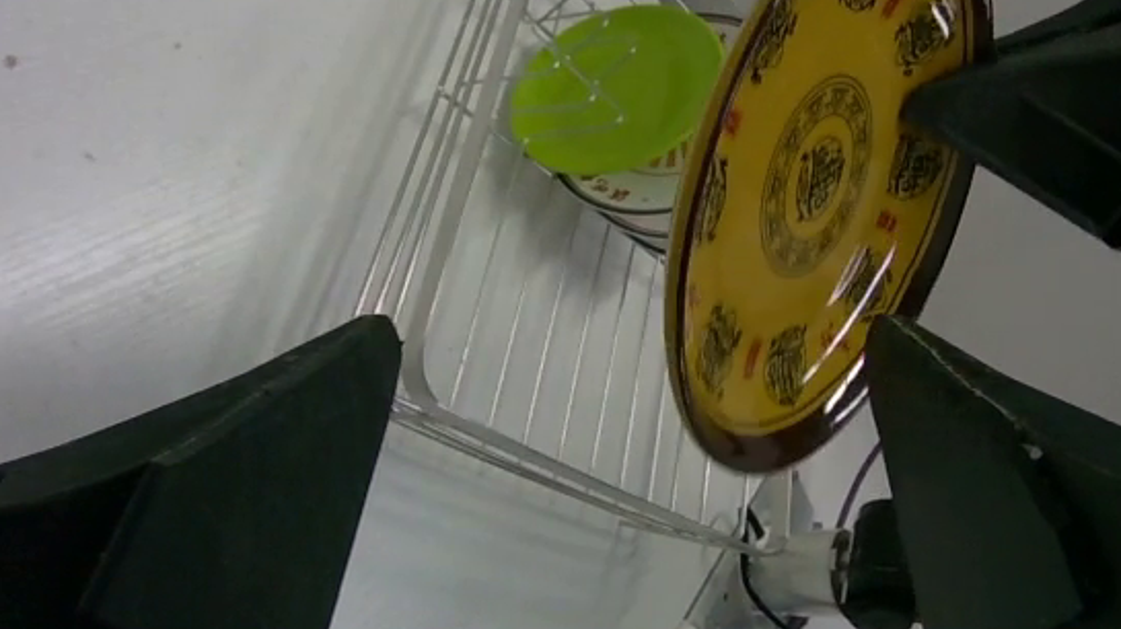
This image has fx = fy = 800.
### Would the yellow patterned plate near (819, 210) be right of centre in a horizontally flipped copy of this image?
no

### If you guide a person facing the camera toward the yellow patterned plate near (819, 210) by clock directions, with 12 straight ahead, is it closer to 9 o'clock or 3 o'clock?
9 o'clock

